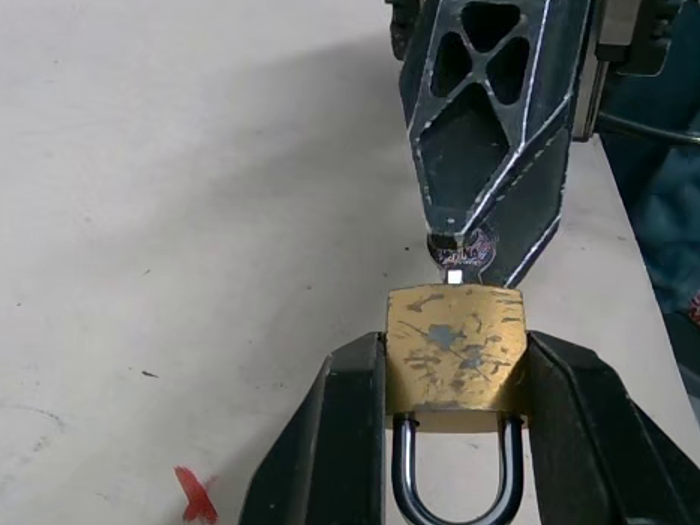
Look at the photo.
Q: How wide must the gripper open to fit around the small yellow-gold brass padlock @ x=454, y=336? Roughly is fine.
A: ~2 centimetres
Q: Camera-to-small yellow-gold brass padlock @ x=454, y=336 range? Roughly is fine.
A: ~9 centimetres
